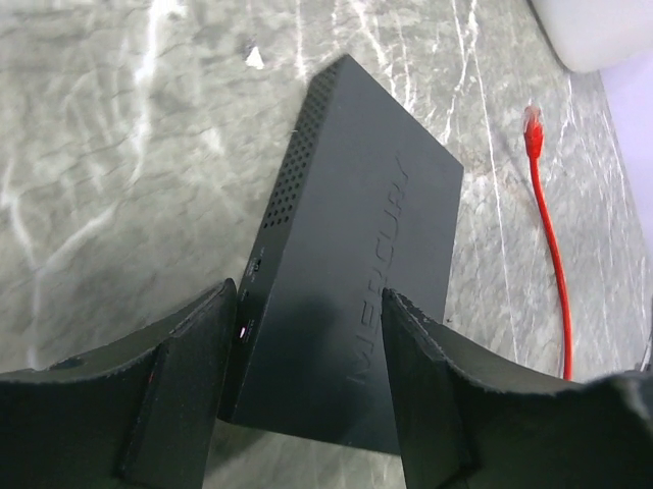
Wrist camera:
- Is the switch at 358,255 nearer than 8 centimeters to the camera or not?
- no
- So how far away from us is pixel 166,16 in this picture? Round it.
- Somewhere near 15 centimeters.
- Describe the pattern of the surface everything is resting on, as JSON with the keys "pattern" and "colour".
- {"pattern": "marbled with pale veins", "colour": "grey"}
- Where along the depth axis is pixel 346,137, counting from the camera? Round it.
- The camera is 17 centimeters from pixel 346,137.
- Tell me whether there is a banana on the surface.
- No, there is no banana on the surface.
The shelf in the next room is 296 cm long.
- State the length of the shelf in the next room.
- The shelf in the next room is 296 cm long.
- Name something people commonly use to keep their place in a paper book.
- A bookmark
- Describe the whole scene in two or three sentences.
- A flat black box with raised lettering and small holes along one side sits on a grey, veined surface between two dark gripper fingers. To its right lies a thin red cable with a plug at its end. Part of a white object is visible in the top right corner.
